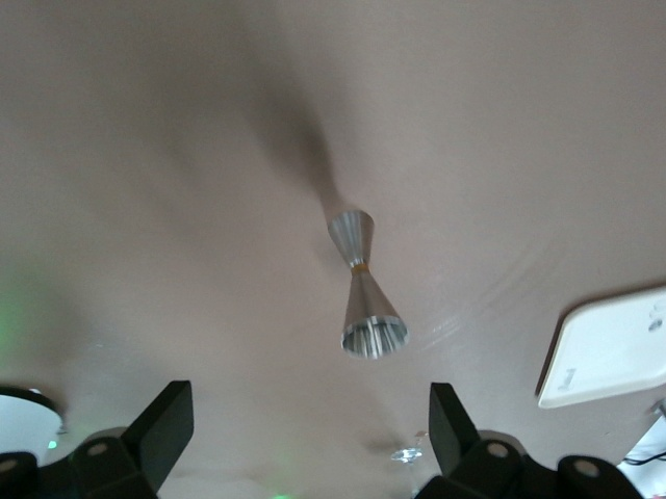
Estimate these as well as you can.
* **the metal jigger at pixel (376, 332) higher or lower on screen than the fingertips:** higher
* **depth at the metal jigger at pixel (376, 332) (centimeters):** 28
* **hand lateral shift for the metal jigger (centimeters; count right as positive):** 4
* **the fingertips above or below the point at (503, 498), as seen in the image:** above
